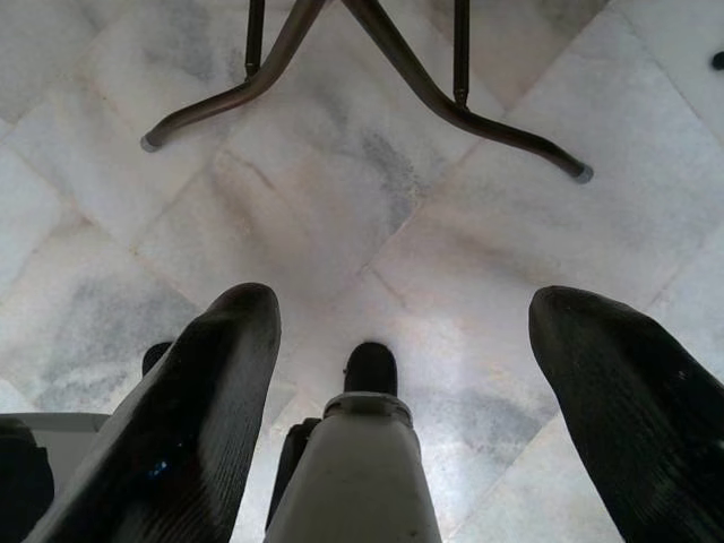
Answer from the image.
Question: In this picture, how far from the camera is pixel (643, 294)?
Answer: I'd say 62.8 cm.

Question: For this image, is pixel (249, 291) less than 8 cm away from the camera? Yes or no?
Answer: no

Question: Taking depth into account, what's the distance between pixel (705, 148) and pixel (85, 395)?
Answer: Close to 94.0 cm.

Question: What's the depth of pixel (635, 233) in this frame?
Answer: 63.5 cm from the camera.

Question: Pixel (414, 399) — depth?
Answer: Pixel (414, 399) sits about 61.7 cm away.

